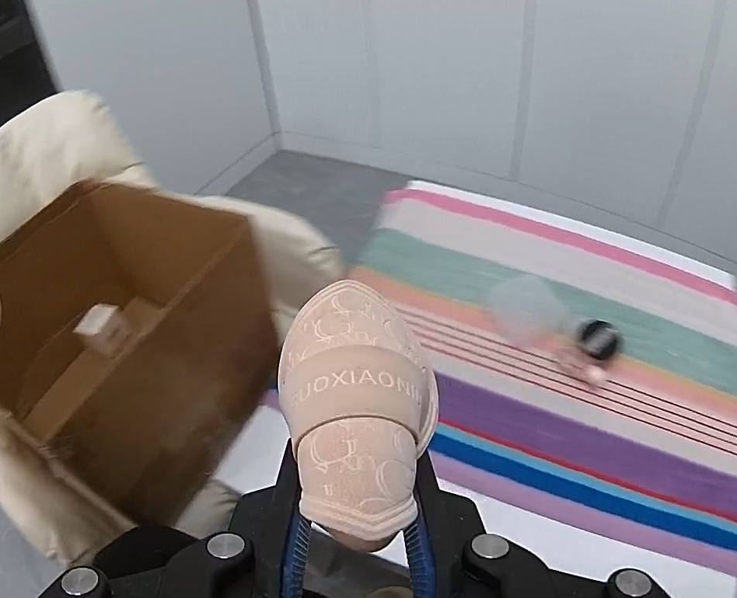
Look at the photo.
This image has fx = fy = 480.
I need to know which of the surface at [734, 137] and the surface at [505, 512] is farther from the camera.
the surface at [734, 137]
Depth difference? the surface at [623, 81] vs. the surface at [630, 255]. Report lengths in mm.
386 mm
Which of these is closer to the viewer: the surface at [546, 128] or the surface at [458, 227]?
the surface at [458, 227]
What's the distance to the surface at [339, 362] from the camera position? Report lengths in mm.
107 mm
Please compute the straight-line distance between the surface at [505, 512] and the surface at [339, 362]. Report lengths in mm.
361 mm
Taking depth into account, what's the distance between the surface at [623, 81] and the surface at [458, 227]? Report lengths in mm.
771 mm
In the actual world, the surface at [734, 137] is how far from the surface at [630, 255]? Report lengths in mm.
732 mm
